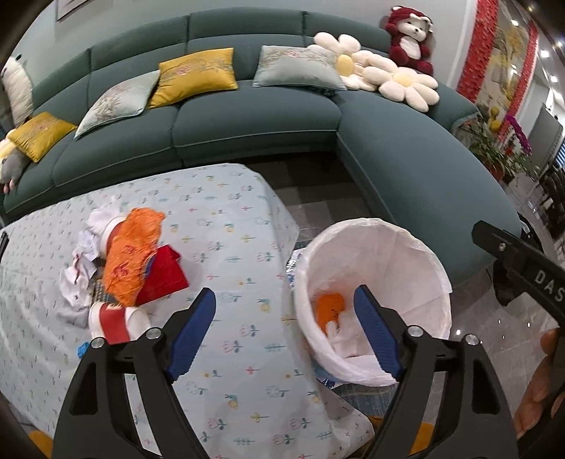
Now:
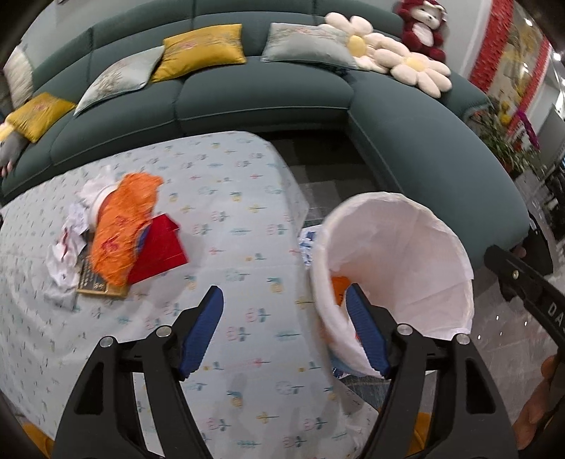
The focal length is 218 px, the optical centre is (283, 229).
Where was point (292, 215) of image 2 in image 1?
[280, 242]
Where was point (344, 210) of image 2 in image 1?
[324, 237]
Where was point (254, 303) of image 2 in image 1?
[246, 321]
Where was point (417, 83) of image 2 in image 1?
[404, 99]
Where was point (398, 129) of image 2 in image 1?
[384, 149]
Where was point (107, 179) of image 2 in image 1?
[112, 208]
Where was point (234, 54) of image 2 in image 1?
[227, 79]
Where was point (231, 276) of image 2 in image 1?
[226, 298]
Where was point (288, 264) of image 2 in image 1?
[274, 287]
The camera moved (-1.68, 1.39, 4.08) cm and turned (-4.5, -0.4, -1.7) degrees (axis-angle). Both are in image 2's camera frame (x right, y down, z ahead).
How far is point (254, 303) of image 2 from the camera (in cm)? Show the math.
Match in image 1: (246, 321)
Lens distortion: too large to triangulate
Estimated depth ≈ 22.2 cm
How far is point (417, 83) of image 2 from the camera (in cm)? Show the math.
Match in image 1: (404, 99)
Lens distortion: too large to triangulate
Estimated depth ≈ 83.4 cm
